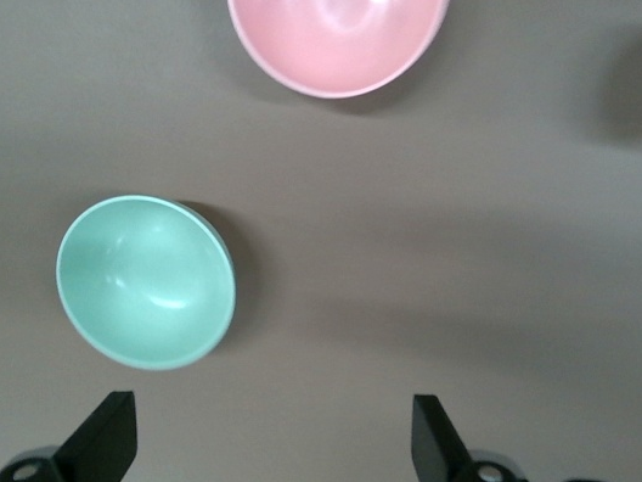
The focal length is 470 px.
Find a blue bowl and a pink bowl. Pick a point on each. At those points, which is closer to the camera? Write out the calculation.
Blue bowl: at (145, 268), depth: about 39.5 cm
Pink bowl: at (334, 17), depth: about 33.1 cm
Compare the depths: 33.1 < 39.5
Closer to the camera: pink bowl
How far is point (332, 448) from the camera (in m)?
0.431
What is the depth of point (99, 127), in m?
0.375
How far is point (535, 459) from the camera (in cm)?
41.6
